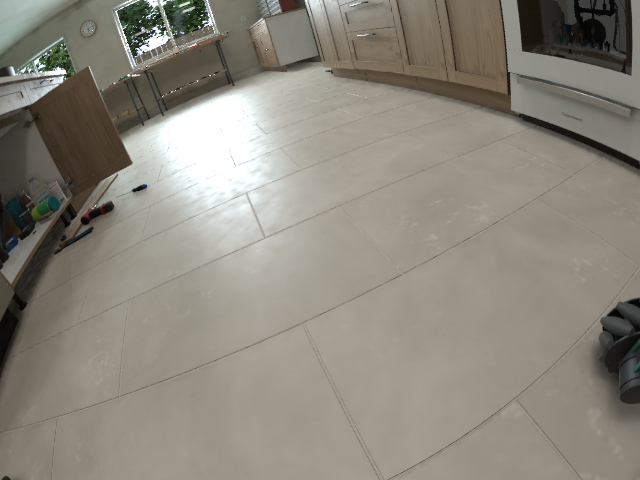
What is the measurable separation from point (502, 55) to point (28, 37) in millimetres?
6530

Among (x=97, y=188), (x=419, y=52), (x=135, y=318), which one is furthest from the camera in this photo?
(x=97, y=188)

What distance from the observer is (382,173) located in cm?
90.4

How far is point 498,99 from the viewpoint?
1.090 metres

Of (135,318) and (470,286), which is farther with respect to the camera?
(135,318)

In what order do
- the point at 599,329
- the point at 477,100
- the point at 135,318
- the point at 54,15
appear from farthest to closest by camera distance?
the point at 54,15 → the point at 477,100 → the point at 135,318 → the point at 599,329

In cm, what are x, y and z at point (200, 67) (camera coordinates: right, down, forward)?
(-200.4, -289.2, 453.5)

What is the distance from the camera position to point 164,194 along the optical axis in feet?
4.158

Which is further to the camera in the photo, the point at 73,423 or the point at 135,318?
the point at 135,318

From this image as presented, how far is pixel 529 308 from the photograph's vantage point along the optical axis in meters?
0.437

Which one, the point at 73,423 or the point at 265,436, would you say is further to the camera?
the point at 73,423

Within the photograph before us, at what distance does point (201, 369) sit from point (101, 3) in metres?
5.931

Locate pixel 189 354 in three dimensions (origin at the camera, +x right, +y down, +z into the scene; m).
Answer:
(-0.249, 0.218, 0.545)

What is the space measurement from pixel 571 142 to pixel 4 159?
272.0 cm

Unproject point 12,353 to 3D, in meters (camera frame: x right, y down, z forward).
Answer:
(-1.030, 0.380, 0.658)

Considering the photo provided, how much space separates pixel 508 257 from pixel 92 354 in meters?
0.941

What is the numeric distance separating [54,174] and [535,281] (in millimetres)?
2154

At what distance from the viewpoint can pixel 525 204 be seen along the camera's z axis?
0.636 meters

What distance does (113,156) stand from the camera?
145.5cm

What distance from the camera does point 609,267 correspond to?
1.406ft

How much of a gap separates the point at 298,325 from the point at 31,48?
6401 mm

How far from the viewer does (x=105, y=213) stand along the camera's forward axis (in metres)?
1.334

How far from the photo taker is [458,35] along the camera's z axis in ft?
3.376
